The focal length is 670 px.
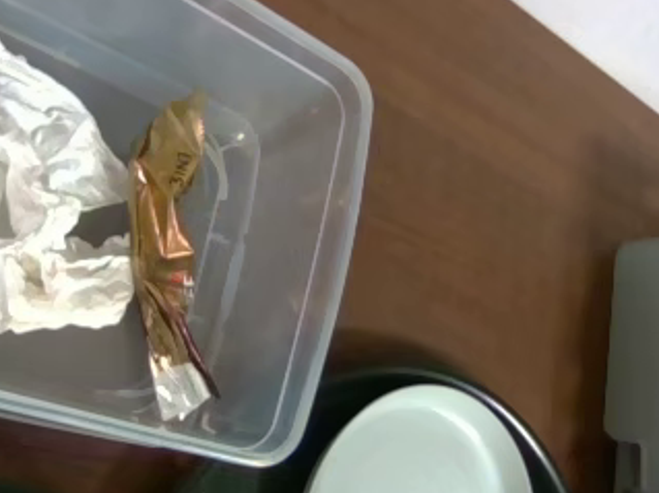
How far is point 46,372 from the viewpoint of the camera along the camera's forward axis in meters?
0.308

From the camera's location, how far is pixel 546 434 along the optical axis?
507 millimetres

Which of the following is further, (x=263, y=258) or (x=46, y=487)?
(x=263, y=258)

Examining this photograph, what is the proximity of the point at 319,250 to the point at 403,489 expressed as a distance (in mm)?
197

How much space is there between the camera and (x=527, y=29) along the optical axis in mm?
579

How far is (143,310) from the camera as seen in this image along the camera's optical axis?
32.0cm

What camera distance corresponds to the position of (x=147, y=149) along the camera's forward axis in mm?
328

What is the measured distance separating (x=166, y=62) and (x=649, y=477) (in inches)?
17.62

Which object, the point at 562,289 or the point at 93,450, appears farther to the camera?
the point at 562,289

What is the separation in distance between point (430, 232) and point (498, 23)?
0.199 m

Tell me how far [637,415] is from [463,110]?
272mm

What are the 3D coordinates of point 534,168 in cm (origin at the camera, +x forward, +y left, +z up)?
(55.2, -16.2, 6.2)

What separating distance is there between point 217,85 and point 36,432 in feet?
0.648

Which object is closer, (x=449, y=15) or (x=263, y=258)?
(x=263, y=258)

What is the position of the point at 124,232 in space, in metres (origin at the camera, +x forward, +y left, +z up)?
(0.339, 0.105, 0.007)

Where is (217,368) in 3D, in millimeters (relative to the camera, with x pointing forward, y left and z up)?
(346, 59, -64)

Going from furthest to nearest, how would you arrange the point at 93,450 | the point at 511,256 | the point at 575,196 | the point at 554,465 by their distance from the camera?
the point at 575,196, the point at 511,256, the point at 554,465, the point at 93,450

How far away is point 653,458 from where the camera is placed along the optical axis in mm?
504

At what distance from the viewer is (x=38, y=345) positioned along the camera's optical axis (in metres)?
0.308

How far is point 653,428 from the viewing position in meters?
0.513

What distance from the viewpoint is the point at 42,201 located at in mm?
283

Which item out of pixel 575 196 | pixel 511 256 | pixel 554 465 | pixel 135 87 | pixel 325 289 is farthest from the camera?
pixel 575 196

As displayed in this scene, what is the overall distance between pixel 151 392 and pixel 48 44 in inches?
7.25
